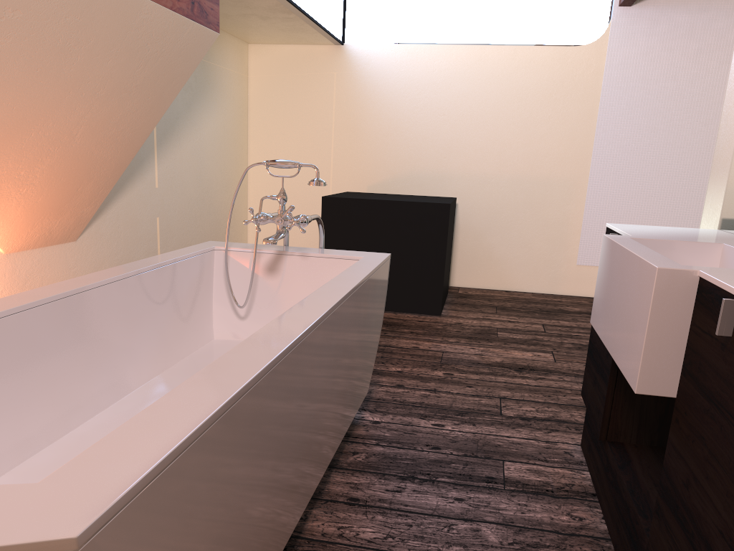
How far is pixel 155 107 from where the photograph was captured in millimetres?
2920

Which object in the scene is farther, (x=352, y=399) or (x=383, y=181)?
(x=383, y=181)

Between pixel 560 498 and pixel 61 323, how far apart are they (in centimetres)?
158

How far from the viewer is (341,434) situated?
6.99ft

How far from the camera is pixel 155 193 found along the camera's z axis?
401 cm

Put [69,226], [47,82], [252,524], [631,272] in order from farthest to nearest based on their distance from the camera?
[69,226], [47,82], [631,272], [252,524]

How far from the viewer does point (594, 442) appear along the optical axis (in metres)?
2.18

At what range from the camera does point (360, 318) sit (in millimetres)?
2077

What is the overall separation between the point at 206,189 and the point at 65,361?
10.6ft

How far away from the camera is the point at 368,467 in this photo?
2194 millimetres

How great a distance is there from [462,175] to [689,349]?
4.10m

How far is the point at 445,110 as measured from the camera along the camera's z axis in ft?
16.8

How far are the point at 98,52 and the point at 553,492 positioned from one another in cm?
221

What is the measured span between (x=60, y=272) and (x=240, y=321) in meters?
1.19

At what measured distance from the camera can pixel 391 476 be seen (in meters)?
2.14

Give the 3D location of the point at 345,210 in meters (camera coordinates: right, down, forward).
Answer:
(-0.14, -0.61, 4.31)

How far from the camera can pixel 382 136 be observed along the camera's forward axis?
525cm

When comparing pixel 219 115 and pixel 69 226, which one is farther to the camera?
pixel 219 115

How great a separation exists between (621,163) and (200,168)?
321 cm

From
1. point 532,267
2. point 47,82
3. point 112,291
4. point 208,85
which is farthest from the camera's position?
point 532,267

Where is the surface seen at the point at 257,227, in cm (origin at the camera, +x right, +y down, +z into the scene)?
(-40, -27, 233)

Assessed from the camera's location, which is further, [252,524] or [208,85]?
[208,85]

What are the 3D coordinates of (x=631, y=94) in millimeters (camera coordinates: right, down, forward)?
(2018, -1572, 4838)
